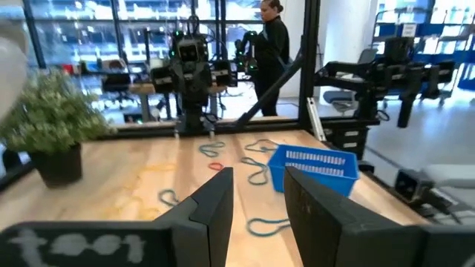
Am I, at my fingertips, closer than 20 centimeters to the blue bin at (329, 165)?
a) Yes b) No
b)
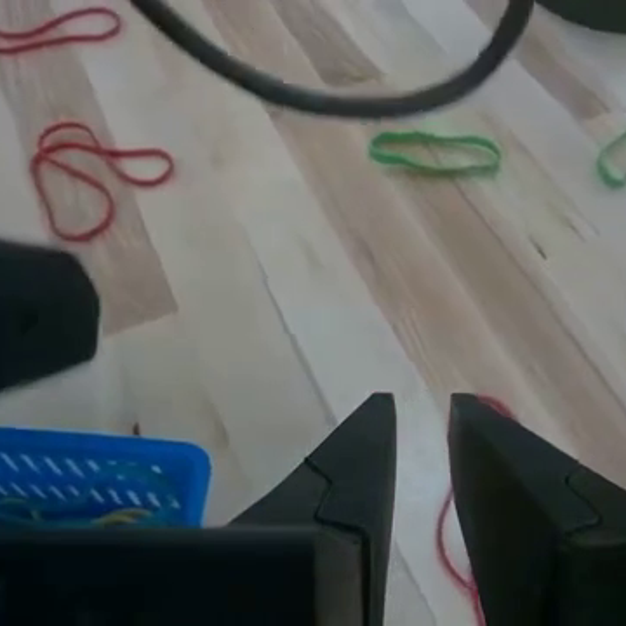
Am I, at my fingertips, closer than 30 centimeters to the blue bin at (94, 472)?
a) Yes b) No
a)
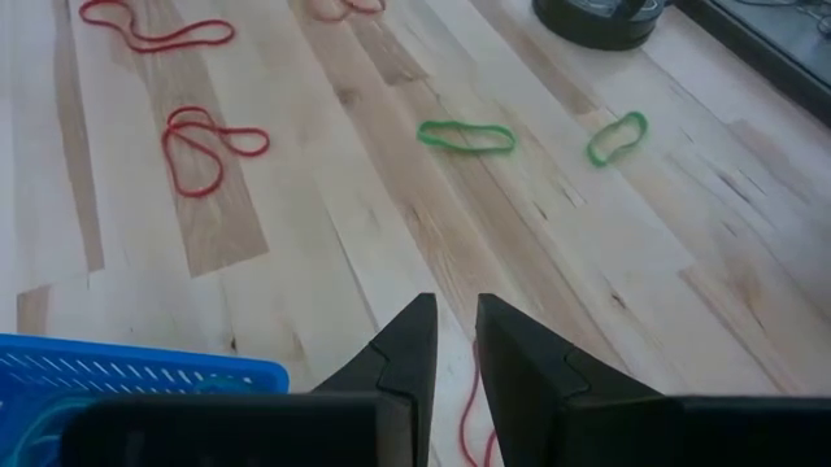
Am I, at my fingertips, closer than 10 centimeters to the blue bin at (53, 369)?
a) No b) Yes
a)
